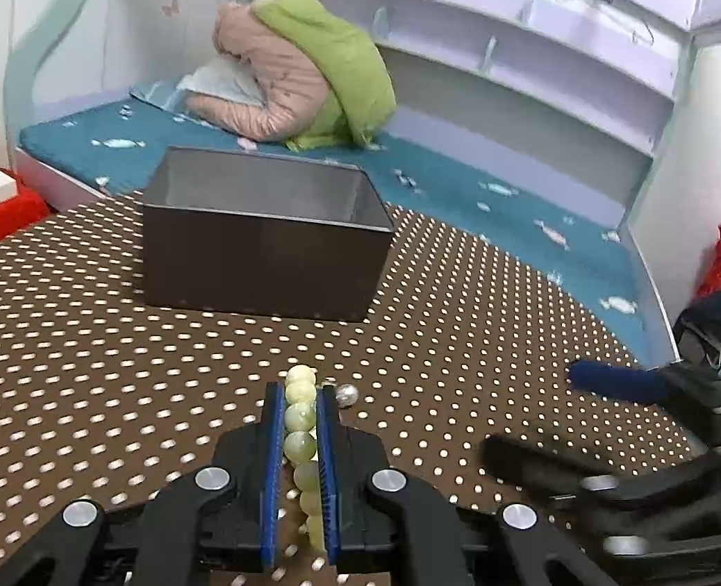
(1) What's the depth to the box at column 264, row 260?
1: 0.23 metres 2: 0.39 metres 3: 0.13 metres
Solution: 1
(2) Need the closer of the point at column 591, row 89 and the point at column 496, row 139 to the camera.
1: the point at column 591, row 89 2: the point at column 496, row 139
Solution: 1
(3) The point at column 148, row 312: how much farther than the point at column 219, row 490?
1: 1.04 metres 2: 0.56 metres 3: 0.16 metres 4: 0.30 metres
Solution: 3
